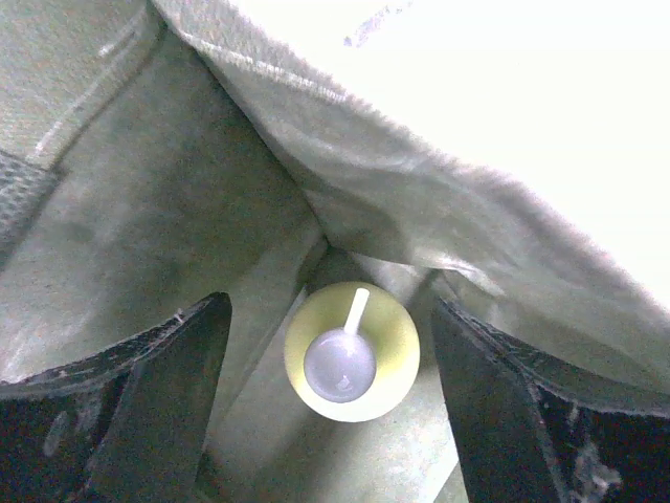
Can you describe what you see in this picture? I'm looking down between my open gripper fingers into a greyish fabric bag, where a round-looking yellow-green item with a pale top and a white spout-like piece sits at the bottom.
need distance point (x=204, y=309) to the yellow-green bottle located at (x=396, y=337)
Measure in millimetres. 115
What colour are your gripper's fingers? My gripper's fingers are black.
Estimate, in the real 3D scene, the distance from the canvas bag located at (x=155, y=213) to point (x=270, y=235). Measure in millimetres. 91
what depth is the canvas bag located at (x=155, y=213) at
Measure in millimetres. 113
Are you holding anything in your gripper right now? No, my gripper is open and isn't holding anything.
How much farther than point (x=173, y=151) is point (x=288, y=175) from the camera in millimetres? 75
